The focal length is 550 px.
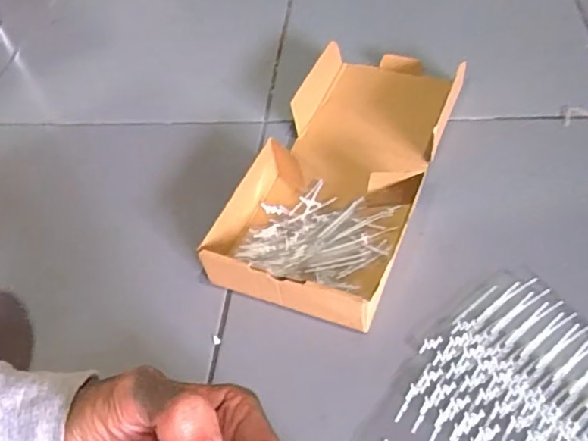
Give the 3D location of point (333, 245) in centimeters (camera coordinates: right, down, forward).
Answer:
(3.7, 2.4, 52.4)

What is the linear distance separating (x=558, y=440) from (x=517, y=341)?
0.080m

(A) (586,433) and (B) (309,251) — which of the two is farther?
(B) (309,251)

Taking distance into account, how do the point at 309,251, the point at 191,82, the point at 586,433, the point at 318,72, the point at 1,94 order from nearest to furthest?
the point at 586,433 < the point at 309,251 < the point at 318,72 < the point at 191,82 < the point at 1,94

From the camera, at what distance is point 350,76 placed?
0.678 m

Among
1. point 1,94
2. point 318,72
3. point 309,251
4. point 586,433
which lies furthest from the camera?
point 1,94

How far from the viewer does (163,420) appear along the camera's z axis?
0.214 meters

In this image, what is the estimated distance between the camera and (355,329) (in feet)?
1.557

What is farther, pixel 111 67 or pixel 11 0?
pixel 11 0

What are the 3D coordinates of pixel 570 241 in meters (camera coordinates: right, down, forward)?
(0.289, 0.022, 0.577)

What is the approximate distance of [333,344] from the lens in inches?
18.57

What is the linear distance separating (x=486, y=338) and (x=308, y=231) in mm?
190

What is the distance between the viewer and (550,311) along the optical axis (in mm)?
461

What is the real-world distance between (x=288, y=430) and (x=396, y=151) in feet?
1.005

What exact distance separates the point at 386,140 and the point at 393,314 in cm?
20.5

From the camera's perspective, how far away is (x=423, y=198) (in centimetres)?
55.7

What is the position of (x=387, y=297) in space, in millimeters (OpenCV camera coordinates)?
(83, 68, 490)

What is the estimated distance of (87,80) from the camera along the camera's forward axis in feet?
2.712

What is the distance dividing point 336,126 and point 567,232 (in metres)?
0.270

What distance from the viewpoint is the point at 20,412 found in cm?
26.7

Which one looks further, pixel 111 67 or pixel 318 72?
pixel 111 67

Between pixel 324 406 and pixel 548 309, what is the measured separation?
20.5 cm

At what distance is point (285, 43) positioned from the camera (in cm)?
73.6
